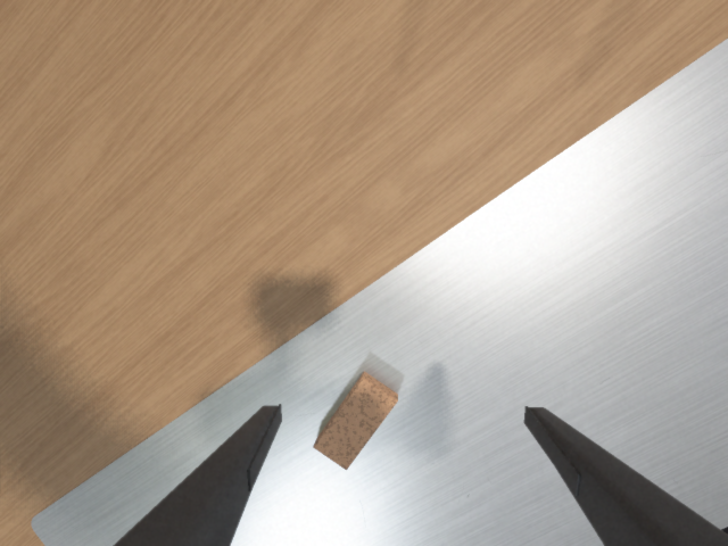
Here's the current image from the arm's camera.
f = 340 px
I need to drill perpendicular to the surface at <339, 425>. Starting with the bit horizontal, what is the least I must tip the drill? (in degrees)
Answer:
90 deg
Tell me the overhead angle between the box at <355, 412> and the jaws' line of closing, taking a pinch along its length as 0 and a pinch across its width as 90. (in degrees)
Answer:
56 deg
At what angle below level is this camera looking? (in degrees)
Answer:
80 deg
